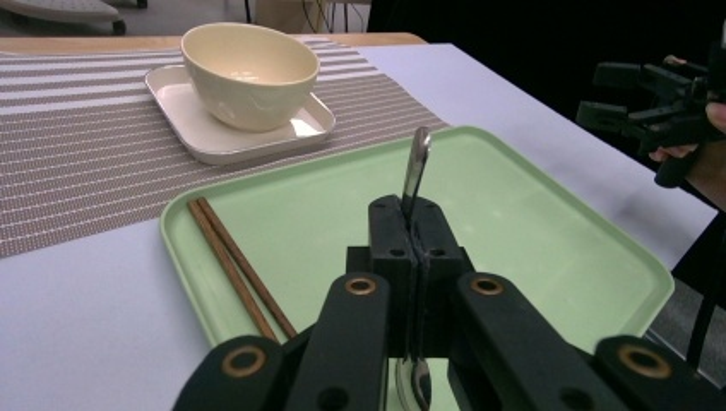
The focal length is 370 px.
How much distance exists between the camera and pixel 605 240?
37.1 centimetres

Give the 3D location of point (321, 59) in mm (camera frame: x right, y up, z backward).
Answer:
(-57, 203, -515)

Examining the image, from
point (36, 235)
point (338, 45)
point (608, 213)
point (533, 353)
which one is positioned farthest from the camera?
point (338, 45)

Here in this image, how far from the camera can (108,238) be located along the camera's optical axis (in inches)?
9.42

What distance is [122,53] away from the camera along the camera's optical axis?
41.0 centimetres

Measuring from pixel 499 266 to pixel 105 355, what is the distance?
0.900 ft

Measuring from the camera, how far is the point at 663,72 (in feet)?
1.229

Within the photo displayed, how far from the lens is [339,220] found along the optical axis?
30.0cm

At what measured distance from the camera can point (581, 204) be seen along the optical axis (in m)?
0.391

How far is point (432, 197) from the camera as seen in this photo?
0.352 m

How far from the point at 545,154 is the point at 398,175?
0.776 ft

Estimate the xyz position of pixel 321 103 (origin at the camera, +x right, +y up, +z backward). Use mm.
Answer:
(-44, 107, -394)

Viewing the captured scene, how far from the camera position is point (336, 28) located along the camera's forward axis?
1872 mm

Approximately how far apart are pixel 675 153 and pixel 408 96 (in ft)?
0.984

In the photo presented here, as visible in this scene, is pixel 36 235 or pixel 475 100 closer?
pixel 36 235

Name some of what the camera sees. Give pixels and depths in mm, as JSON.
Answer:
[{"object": "green tray", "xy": [548, 232], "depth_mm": 358}]

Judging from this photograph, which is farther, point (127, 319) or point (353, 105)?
point (353, 105)

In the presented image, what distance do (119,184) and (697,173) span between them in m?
0.530
